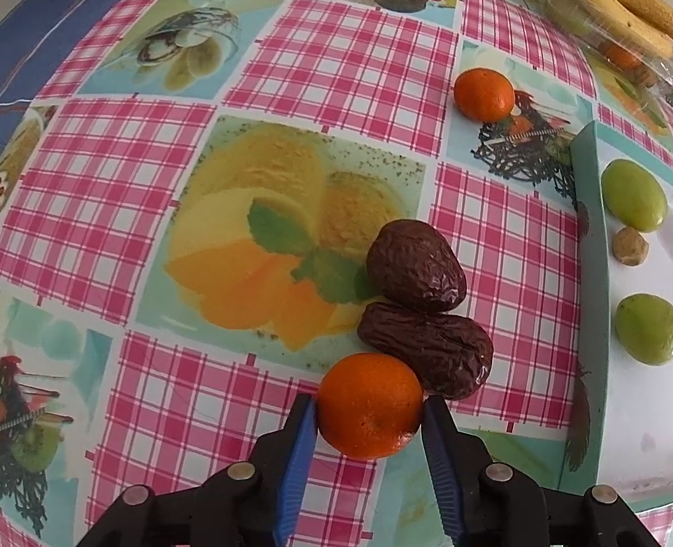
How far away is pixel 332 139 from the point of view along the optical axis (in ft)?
0.58

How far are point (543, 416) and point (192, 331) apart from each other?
0.17 m

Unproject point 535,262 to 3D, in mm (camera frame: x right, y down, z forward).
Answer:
(104, -8, 170)

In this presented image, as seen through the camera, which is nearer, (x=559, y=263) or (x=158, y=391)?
(x=158, y=391)

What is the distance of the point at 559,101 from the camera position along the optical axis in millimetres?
207

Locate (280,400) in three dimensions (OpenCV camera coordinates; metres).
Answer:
(-0.024, 0.052, 0.141)

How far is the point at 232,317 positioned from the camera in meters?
0.15

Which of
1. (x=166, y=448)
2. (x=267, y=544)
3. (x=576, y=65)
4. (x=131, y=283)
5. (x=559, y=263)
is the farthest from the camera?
(x=576, y=65)

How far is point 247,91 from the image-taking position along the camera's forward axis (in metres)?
0.18

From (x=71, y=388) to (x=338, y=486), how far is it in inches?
5.23

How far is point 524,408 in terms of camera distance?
0.485 ft

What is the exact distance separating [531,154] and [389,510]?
213 mm

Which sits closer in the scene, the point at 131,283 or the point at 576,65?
the point at 131,283

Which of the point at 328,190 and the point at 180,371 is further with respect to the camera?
the point at 328,190

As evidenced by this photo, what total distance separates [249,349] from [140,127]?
0.14 meters

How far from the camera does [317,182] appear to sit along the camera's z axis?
0.558ft

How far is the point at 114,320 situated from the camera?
143mm

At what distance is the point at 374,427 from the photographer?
108 millimetres

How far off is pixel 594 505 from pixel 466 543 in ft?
0.10

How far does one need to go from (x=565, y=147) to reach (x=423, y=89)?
0.10 metres

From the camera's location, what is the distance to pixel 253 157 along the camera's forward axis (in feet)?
0.56

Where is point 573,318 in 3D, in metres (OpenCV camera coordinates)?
(0.128, 0.022, 0.163)

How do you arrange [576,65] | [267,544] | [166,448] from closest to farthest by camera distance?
[267,544] → [166,448] → [576,65]
